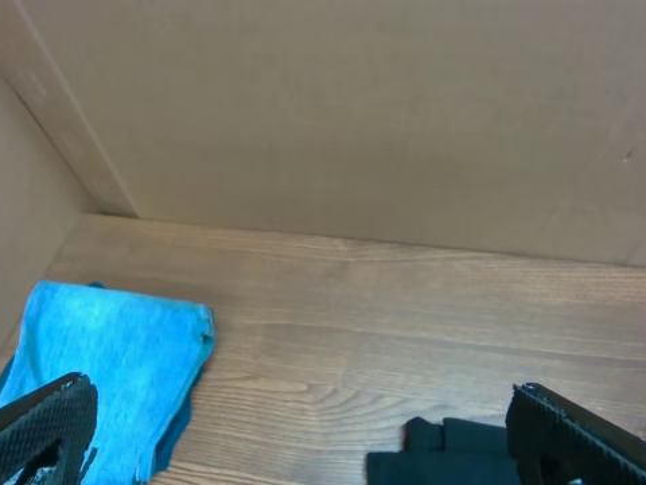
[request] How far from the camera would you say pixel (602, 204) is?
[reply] Somewhere near 0.611m.
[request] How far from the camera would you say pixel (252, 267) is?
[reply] Somewhere near 0.724m.
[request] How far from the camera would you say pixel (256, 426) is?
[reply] Somewhere near 0.575m.
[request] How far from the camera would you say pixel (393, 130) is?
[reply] Somewhere near 0.552m.
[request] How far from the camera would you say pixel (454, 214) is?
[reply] Somewhere near 0.666m.
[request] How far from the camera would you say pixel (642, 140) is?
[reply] Somewhere near 0.523m.
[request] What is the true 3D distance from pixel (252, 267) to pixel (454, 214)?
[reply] ~0.330m
